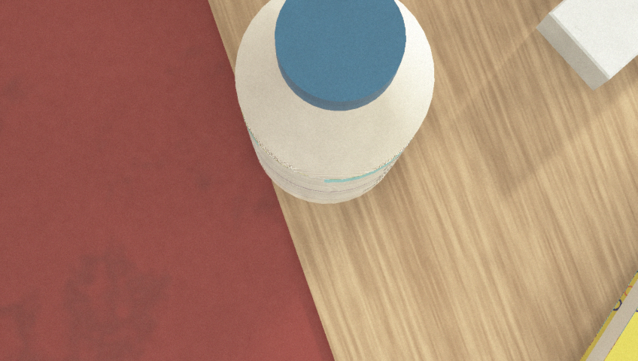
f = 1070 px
Depth-wise, which is further back, the bottle at pixel (332, 92) or the spot at (354, 193)?
=> the spot at (354, 193)
When you look at this photo, can you tell me which of the two, the spot at (277, 5) or the spot at (232, 106), is positioned farther away from the camera that took it?
=> the spot at (232, 106)
Taking depth into account, what's the distance between the bottle at pixel (332, 92) and the spot at (472, 261)? Measure in inches.
=> approximately 6.1 inches
Tell me if the spot at (556, 57) is nearer to the camera than 12 inches. (Y/N)
=> N
Which one's further back, the spot at (252, 52) or the spot at (472, 261)?
=> the spot at (472, 261)
Depth to the spot at (390, 17), please. Measure in inches.
=> approximately 9.6 inches
